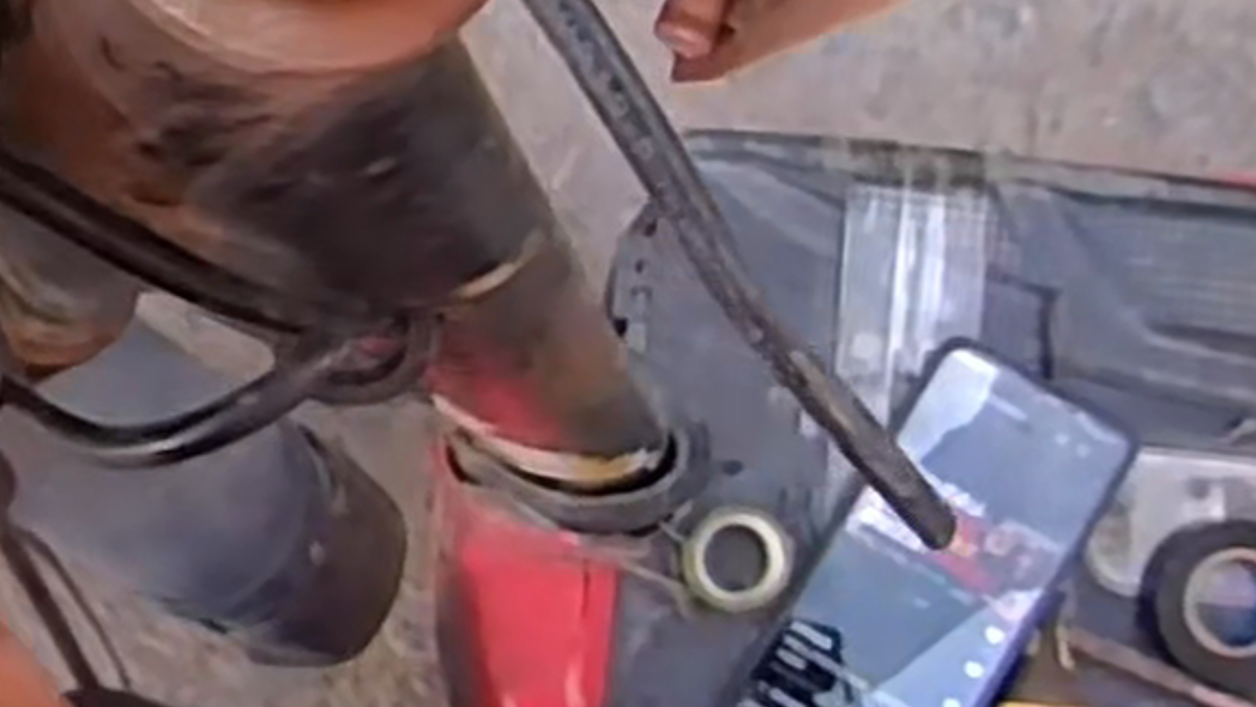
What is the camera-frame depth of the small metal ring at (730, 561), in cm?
58.7
